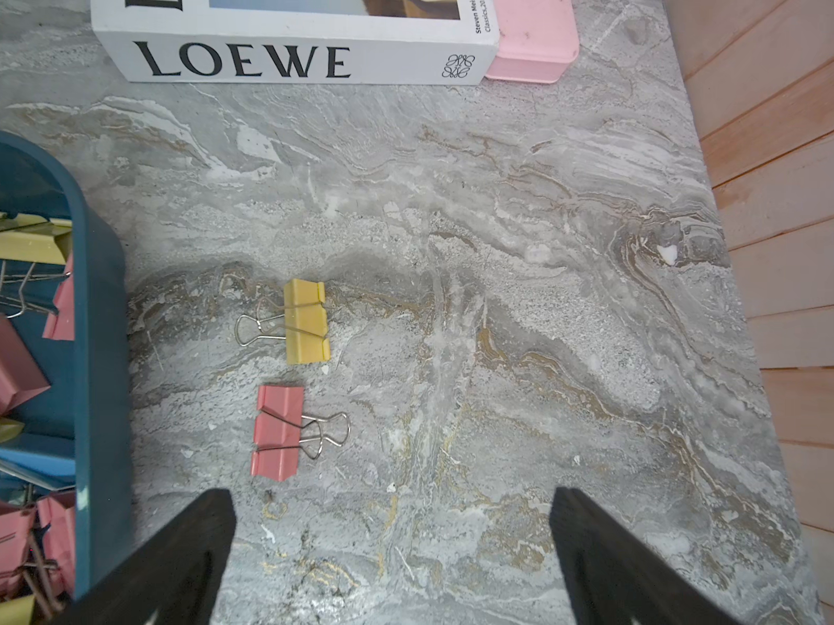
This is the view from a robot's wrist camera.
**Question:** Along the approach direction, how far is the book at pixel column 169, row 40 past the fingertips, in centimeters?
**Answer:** 20.8 cm

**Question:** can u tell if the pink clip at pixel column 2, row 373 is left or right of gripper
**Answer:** left

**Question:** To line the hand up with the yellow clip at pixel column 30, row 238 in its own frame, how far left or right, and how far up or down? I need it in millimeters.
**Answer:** 212 mm left, then 31 mm up

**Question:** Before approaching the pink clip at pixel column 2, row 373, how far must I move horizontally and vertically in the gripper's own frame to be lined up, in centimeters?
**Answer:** 21.5 cm left, then 2.7 cm down

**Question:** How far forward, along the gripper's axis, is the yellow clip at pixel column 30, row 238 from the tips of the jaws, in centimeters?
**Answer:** 13.3 cm

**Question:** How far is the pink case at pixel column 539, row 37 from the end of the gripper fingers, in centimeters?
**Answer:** 34.7 cm

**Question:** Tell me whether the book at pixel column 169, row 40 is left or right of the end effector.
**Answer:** left

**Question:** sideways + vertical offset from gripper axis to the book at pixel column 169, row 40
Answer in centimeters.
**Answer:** 14.6 cm left, then 13.0 cm up

